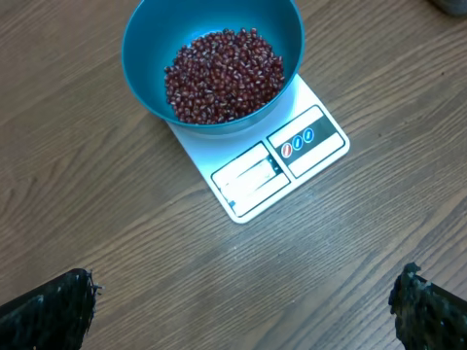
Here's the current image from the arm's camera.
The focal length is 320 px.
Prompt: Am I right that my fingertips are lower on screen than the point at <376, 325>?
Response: no

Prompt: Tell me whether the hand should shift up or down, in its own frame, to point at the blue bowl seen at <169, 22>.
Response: up

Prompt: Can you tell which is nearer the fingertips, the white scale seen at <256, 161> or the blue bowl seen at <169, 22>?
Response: the white scale

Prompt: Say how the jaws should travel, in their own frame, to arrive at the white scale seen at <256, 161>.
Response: 1.0 cm to the right, then 6.4 cm down, then 24.3 cm forward

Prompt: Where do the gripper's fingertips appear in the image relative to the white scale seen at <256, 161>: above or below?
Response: below

